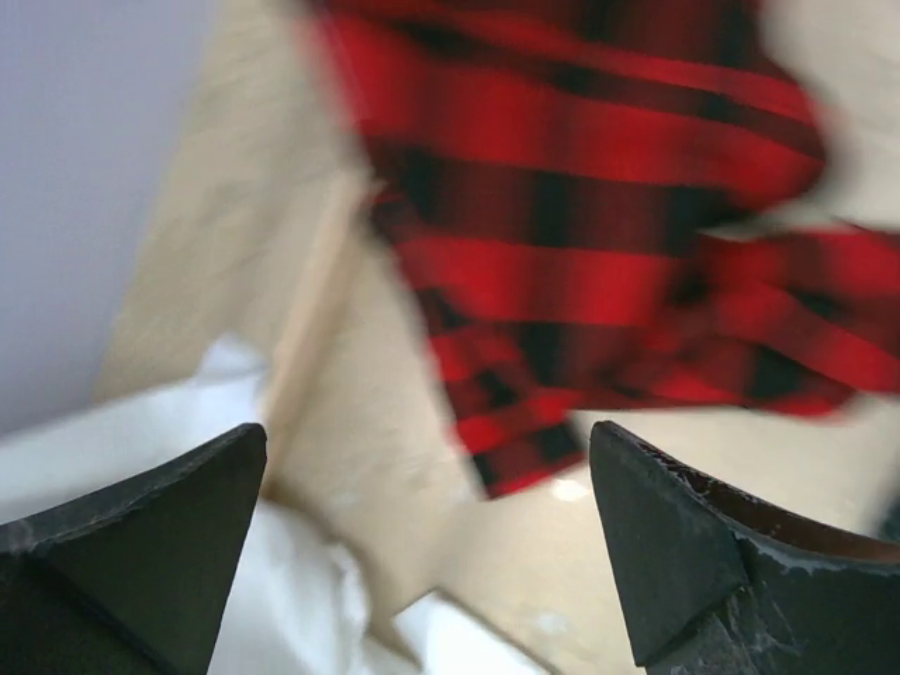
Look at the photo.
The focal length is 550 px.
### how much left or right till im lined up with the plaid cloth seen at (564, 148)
right by 6.6 centimeters

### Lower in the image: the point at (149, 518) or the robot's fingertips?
the point at (149, 518)

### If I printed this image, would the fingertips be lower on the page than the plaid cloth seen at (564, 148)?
yes

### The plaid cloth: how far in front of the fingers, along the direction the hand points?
approximately 18.7 centimeters

